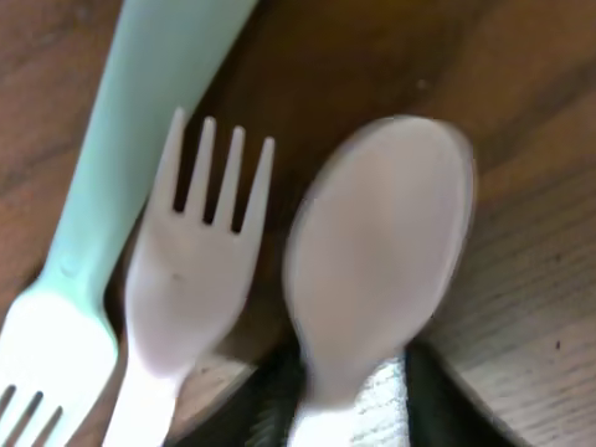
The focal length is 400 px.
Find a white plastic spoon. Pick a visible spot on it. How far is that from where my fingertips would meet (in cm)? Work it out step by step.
Where the fingertips would meet: pixel (349, 369), depth ≈ 9.5 cm
White plastic spoon: pixel (383, 222), depth ≈ 7.9 cm
Forward = object depth − fingertip depth = 7.9 − 9.5 = -1.6 cm
Right of the fingertips ≈ 0.7 cm
Down from the fingertips ≈ -3.5 cm
Straight-line distance = √(forward² + right² + down²) = √((-1.6)² + 0.7² + (-3.5)²) = 3.9 cm
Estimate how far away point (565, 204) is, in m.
0.09
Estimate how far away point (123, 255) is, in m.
0.09
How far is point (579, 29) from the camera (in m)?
0.07
